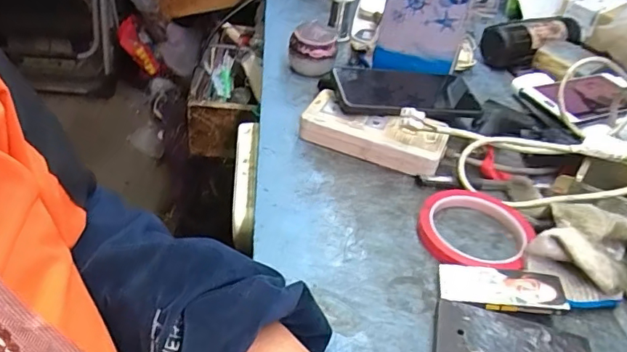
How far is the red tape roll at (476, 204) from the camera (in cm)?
44.5
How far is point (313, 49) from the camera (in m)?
0.636
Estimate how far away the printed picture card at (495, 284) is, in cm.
38.9
